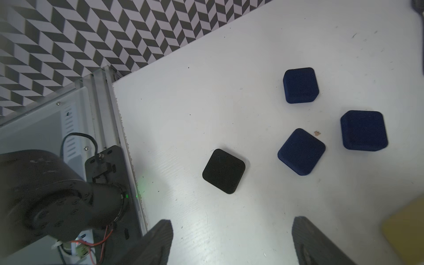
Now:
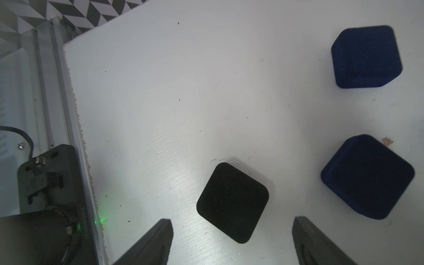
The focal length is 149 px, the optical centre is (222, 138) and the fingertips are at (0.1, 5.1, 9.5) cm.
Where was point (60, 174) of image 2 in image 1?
[113, 164]
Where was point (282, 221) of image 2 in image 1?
[255, 182]
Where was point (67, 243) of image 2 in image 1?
[121, 204]
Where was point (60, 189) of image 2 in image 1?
[114, 173]
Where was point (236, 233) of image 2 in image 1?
[226, 188]
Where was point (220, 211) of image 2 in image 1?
[216, 177]
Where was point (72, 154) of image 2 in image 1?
[120, 151]
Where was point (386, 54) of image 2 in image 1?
[310, 83]
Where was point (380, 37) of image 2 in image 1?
[307, 74]
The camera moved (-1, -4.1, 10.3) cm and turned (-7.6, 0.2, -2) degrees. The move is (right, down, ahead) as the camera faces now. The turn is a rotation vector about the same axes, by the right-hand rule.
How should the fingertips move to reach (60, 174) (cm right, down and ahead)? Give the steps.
Same point in image 1: (113, 164)
Lens distortion: small
With the camera's turn undone = (113, 164) rotated by (7.6, -0.2, 2) degrees = (113, 140)
Disparity in x = 113 − 60 = 53 px
Pixels from centre = 113 − 222 = -109 px
Depth = (focal length × move right − pixels from centre × move ahead) / disparity = (149 × (-1) − (-109) × 10.3) / 53 = (-149 − (-1122.7)) / 53 = 973.7 / 53 = 18.4 cm
Right of the camera ≈ -20.2 cm
Down from the camera ≈ 4.1 cm
From the fingertips = (right, down, depth) − fingertips = (-20.2, 4.1, 18.4) − (0.1, 5.1, 9.5) = (-20.3, -1.0, 8.9) cm
Between the fingers? no
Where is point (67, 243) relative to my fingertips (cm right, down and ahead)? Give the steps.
Same point in image 1: (121, 204)
Lens distortion: small
With the camera's turn undone = (121, 204) rotated by (7.6, -0.2, 2) degrees = (123, 178)
Disparity in y = 178 − 243 = -65 px
Pixels from centre = 178 − 138 = 40 px
Depth = (focal length × move down − pixels from centre × move ahead) / disparity = (149 × (-4.1) − 40 × 10.3) / (-65) = (-610.9 − 412) / (-65) = -1022.9 / (-65) = 15.7 cm
Right of the camera ≈ -16.5 cm
Down from the camera ≈ 10.3 cm
From the fingertips = (right, down, depth) − fingertips = (-16.5, 10.3, 15.7) − (0.1, 5.1, 9.5) = (-16.6, 5.2, 6.2) cm
Between the fingers? no
